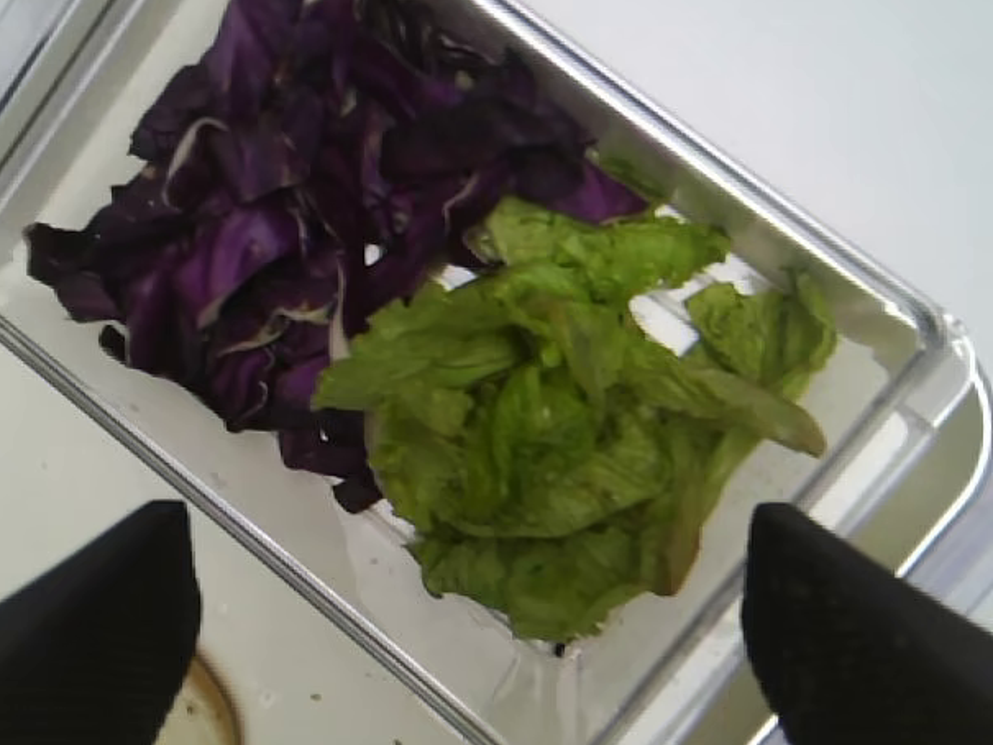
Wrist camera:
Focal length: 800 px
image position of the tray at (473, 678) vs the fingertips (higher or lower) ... lower
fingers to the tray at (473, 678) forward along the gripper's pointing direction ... 3 in
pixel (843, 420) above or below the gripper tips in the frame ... above
